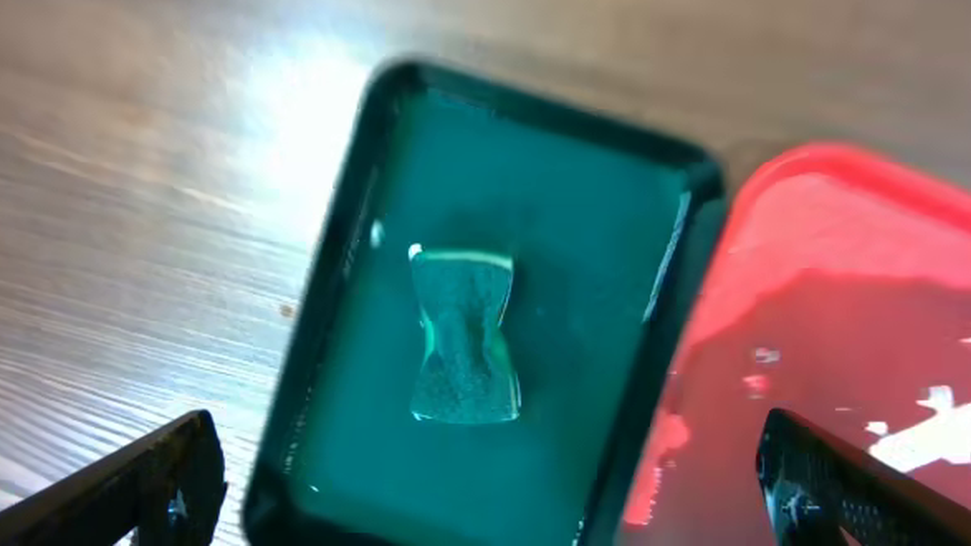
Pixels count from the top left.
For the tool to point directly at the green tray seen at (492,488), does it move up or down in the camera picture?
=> Down in the wrist-cam view.
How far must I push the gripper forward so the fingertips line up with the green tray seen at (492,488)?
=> Still 14.4 cm.
